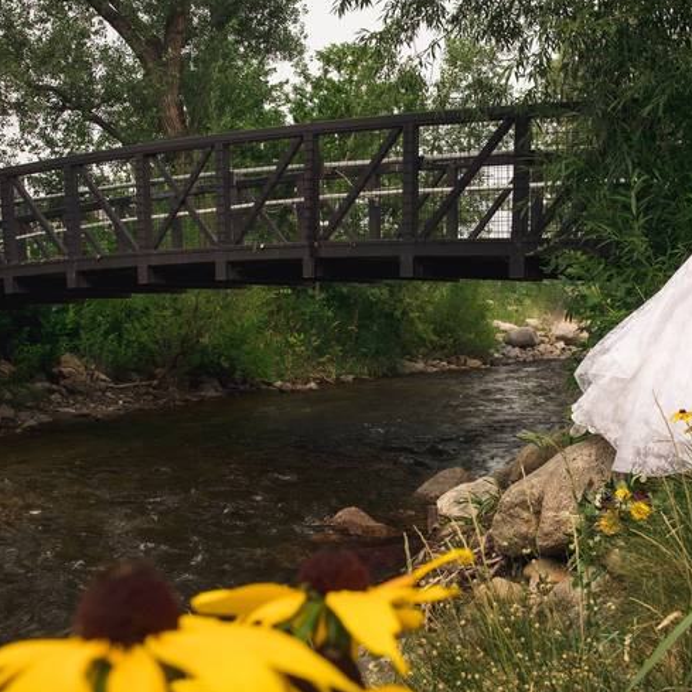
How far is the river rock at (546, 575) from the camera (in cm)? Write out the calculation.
Edges: (522, 574), (569, 572)
Real size ≈ 23.6 cm
Apparent size = √((569 − 522)² + (574 − 572)²) = 47 px
Focal length ≈ 940 px
Depth = focal length × real size ÷ apparent size = 940 × 23.6 ÷ 47 = 472.0 cm
